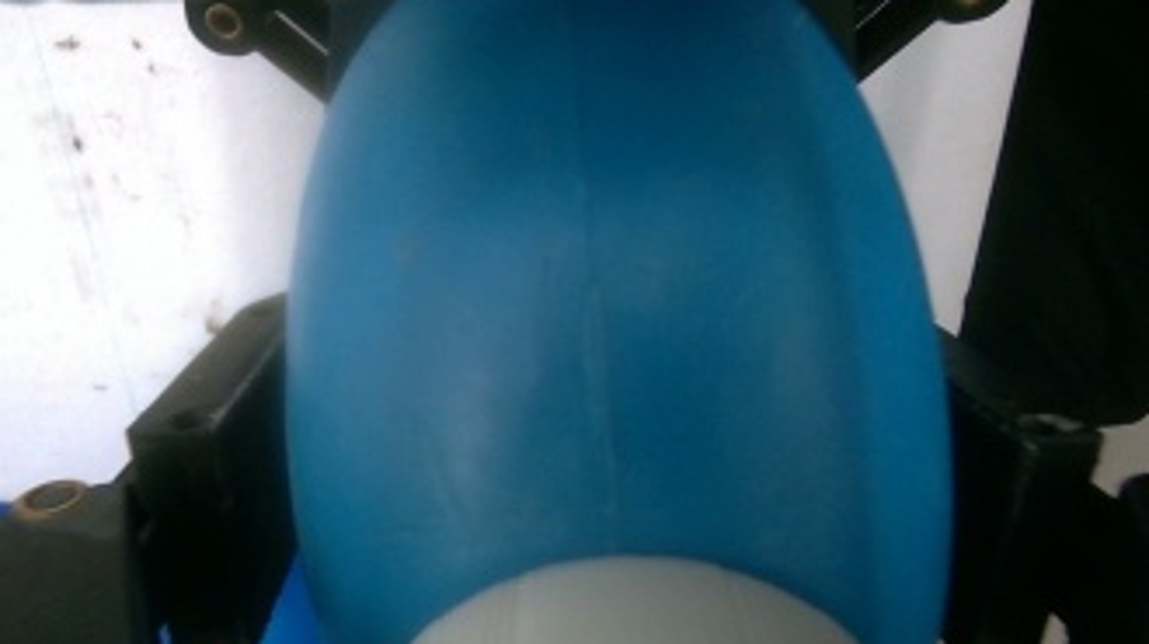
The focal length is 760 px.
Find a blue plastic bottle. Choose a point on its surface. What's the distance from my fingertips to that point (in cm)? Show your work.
Where the fingertips would meet: at (566, 357), depth ≈ 11.2 cm
Blue plastic bottle: at (614, 353), depth ≈ 6.1 cm
Ahead = object depth - fingertip depth = 6.1 - 11.2 = -5.1 cm
Right of the fingertips ≈ -0.1 cm
Down from the fingertips ≈ -0.3 cm
Total distance = √(ahead² + right² + down²) = √((-5.1)² + (-0.1)² + (-0.3)²) = 5.1 cm
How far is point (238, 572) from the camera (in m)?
0.076
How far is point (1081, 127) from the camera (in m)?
0.305
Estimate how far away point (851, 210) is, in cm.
6.2
